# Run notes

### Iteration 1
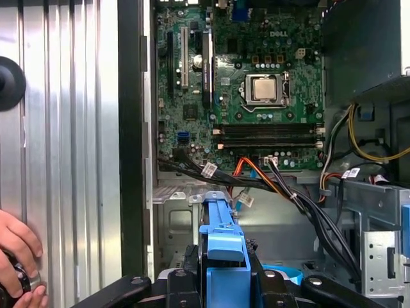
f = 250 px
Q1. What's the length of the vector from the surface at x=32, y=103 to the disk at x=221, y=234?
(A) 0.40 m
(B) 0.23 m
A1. (A)

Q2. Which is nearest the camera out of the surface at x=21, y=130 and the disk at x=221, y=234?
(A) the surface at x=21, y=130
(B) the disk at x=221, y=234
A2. (B)

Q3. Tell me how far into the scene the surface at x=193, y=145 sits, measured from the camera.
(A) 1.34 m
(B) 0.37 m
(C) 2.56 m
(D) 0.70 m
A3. (B)

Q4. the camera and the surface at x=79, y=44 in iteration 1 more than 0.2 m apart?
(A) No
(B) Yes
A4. (B)


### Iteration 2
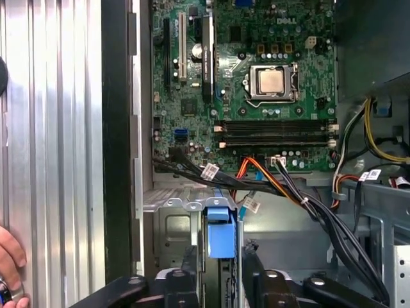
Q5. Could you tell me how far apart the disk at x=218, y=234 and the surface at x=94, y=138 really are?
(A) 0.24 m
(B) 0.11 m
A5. (A)

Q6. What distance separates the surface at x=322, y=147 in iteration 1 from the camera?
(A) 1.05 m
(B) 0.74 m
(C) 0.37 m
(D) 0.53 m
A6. (C)

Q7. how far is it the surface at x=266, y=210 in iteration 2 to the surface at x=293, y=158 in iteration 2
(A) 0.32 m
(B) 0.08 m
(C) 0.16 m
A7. (B)

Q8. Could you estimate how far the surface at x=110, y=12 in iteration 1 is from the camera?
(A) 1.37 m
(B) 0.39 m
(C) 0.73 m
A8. (B)

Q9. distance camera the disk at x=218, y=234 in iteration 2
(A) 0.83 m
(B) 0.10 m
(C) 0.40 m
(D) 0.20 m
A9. (D)

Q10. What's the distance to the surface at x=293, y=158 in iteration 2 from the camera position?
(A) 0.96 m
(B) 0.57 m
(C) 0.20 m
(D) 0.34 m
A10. (D)

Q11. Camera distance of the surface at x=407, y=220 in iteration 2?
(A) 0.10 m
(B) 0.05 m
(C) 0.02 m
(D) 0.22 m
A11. (D)

